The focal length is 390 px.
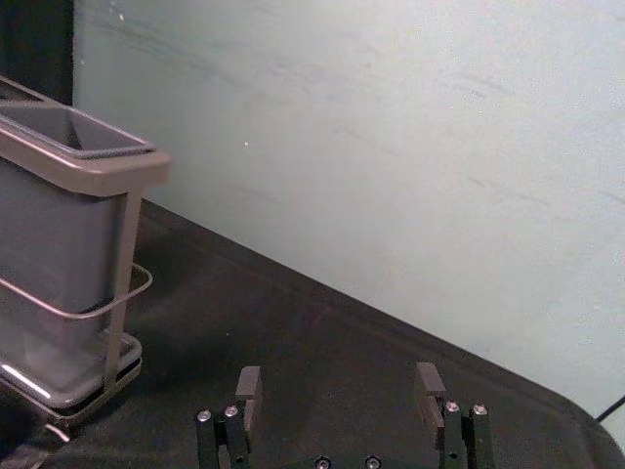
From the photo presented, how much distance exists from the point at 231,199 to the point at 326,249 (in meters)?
0.224

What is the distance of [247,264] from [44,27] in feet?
2.284

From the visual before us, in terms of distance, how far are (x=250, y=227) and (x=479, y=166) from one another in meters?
0.456

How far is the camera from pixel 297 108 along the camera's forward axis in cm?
70.5

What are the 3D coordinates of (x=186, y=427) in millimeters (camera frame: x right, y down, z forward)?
(-81, 123, 245)

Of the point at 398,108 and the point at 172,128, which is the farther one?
the point at 172,128

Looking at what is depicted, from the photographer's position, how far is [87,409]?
0.735ft

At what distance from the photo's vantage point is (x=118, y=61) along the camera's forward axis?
78.6cm

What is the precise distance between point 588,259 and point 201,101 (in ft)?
2.466

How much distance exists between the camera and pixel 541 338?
0.696 m

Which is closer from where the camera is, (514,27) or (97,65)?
(514,27)

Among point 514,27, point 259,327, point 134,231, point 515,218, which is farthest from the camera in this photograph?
point 515,218

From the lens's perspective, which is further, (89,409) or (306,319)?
(306,319)

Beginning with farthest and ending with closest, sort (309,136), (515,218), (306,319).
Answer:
(309,136), (515,218), (306,319)

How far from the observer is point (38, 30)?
2.443 feet

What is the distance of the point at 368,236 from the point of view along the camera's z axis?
74.1 cm

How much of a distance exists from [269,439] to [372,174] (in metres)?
0.527

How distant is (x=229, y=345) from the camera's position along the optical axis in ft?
1.055

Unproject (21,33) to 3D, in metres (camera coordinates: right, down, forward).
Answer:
(-0.562, -0.391, 0.740)

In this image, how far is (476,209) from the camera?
2.179ft

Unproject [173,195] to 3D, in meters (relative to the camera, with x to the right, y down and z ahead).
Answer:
(-0.306, -0.088, 0.848)

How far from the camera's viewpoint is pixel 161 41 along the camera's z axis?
74.3 cm

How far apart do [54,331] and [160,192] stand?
693 millimetres
